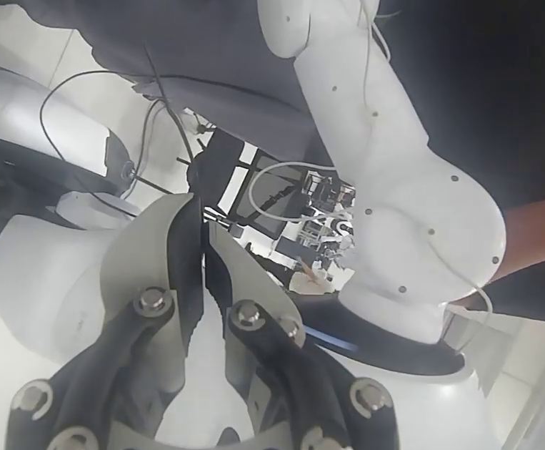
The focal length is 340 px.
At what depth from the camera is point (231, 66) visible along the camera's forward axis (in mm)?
536

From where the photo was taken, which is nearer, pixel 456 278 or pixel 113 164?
pixel 456 278

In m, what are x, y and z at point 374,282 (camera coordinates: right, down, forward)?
(0.090, 0.052, 0.324)

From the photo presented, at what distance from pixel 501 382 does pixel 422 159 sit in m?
5.03

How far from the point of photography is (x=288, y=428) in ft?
0.22

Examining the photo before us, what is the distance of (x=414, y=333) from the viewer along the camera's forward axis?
31.8 centimetres

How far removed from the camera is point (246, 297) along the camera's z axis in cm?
9.5

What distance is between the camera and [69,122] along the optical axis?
0.77 meters

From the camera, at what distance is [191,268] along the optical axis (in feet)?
0.34

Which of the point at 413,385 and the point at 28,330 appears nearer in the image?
the point at 413,385

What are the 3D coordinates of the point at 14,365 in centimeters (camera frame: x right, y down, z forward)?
(-112.2, 62.2, 129.4)

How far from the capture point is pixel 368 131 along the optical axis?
0.33 metres

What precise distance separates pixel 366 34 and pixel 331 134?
0.09m

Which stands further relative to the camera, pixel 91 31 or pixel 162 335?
pixel 91 31

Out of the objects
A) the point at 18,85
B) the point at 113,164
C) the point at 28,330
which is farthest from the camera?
the point at 113,164

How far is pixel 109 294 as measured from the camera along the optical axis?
86 mm

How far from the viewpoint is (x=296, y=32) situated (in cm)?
32.2

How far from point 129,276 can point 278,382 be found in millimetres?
47

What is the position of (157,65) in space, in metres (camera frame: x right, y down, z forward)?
(-0.212, -0.299, 0.610)

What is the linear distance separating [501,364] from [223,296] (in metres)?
5.12

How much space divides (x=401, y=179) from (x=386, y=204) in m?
0.03

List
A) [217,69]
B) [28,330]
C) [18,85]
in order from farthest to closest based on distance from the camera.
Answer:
[18,85] → [217,69] → [28,330]

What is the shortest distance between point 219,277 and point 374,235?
238 mm
